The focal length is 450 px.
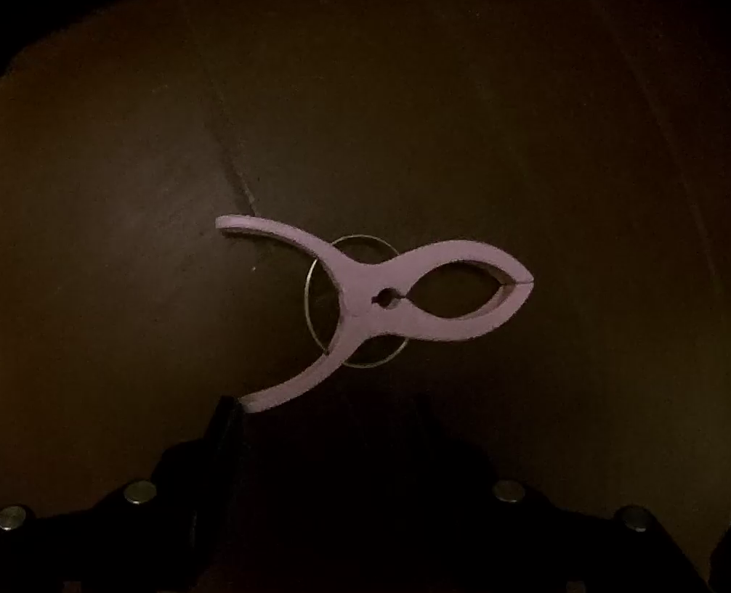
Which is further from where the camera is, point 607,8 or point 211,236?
point 607,8

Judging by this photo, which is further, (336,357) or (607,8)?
(607,8)

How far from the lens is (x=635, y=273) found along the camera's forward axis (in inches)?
6.24

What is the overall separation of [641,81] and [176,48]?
20.2 cm

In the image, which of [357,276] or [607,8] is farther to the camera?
[607,8]

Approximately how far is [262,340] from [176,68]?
0.099m

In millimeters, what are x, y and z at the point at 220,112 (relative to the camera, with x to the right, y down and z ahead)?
(-47, -61, 133)

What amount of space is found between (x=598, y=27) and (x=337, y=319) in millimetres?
179

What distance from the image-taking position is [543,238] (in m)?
0.149

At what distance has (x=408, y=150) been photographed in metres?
0.142

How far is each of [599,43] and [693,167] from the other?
0.245 ft

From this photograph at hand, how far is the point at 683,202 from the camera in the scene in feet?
0.547

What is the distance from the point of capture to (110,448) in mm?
125

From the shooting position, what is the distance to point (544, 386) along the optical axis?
5.85 inches

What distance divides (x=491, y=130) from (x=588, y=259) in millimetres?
59

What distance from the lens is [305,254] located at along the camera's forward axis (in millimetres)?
136

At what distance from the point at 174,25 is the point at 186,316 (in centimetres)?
10.6

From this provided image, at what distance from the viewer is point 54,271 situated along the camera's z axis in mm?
123

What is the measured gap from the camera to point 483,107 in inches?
5.76

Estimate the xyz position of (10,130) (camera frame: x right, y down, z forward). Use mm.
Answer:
(-130, -63, 118)

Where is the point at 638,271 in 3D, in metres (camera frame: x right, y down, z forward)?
(0.113, -0.010, 0.159)
